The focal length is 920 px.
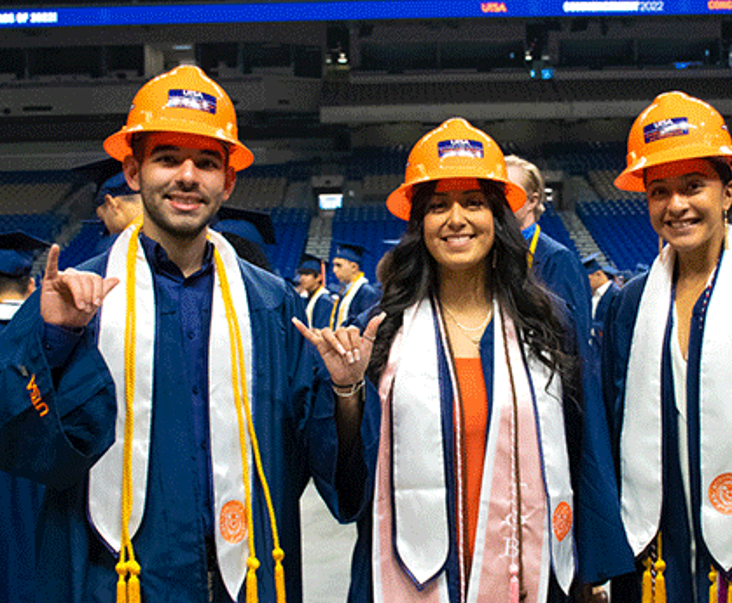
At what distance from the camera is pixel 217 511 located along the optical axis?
6.64 ft

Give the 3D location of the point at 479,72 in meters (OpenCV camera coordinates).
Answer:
(3.00, -6.04, 24.02)

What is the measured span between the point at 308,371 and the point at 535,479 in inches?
23.0

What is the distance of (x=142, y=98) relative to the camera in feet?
6.97

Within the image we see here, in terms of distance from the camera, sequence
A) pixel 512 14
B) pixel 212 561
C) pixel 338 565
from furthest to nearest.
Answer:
pixel 512 14 → pixel 338 565 → pixel 212 561

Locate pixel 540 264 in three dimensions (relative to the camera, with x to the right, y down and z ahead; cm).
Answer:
(56, -12, 290)

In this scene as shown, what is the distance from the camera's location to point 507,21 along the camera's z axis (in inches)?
953

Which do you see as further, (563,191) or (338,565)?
(563,191)

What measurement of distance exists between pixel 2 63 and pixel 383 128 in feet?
32.8

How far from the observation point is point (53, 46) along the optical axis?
2434 cm

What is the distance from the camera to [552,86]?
23.9 m

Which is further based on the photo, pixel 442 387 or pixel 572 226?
pixel 572 226

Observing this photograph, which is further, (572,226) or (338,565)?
(572,226)

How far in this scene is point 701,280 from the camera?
234 cm

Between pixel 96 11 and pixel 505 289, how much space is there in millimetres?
20777

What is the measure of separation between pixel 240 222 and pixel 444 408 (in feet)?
8.99

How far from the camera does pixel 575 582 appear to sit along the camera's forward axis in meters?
2.21

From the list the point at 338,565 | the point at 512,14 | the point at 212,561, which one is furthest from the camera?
the point at 512,14

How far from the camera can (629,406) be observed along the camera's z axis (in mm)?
2282

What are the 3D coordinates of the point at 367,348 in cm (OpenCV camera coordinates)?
(1, 10, 202)

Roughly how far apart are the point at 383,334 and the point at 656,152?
2.67 feet

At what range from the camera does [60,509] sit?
2.06m

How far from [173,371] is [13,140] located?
990 inches
